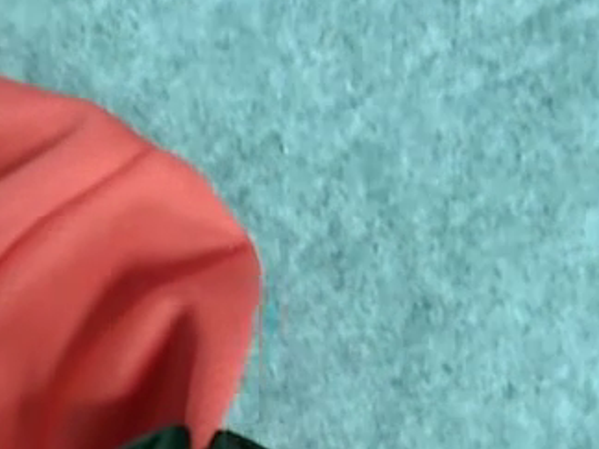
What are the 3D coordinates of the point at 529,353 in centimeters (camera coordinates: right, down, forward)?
(4.6, 2.6, 16.4)

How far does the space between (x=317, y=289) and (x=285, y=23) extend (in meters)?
0.053

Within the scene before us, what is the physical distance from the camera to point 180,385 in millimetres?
142

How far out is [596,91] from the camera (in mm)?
166

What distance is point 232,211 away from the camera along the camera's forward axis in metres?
0.170

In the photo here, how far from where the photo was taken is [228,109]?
0.171 metres

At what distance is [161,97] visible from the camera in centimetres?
17.2

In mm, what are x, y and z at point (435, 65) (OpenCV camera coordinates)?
(27, -31, 169)

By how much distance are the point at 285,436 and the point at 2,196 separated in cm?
7.1

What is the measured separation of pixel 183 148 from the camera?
171 mm

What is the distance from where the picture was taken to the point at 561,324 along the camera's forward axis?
0.164 m

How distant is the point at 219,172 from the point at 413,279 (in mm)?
45

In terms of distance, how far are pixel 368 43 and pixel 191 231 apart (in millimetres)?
53

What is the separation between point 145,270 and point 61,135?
2.7cm

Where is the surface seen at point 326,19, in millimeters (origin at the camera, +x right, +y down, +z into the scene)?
(5, -40, 170)

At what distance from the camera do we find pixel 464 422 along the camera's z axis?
0.538 feet

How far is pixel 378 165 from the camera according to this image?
16.8 centimetres
